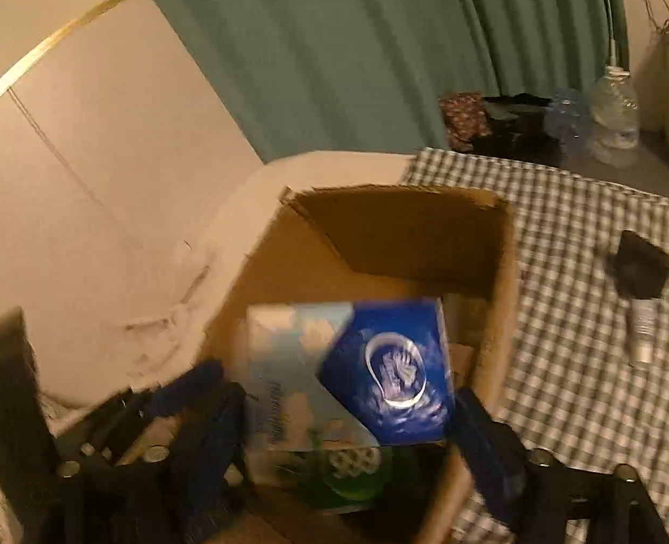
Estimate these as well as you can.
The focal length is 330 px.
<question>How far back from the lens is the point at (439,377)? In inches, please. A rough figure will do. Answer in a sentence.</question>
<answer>I'd say 4in.</answer>
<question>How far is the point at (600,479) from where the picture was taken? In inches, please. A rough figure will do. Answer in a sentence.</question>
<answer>That's 2in.</answer>
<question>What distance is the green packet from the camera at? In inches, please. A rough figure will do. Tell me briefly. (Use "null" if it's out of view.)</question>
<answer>8in, roughly.</answer>
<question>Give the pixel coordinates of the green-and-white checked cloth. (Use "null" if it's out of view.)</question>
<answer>(617,425)</answer>
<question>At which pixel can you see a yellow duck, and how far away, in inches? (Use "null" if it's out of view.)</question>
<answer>null</answer>
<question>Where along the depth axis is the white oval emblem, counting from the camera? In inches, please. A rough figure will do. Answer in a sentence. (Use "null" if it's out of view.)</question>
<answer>It's 4in away.</answer>
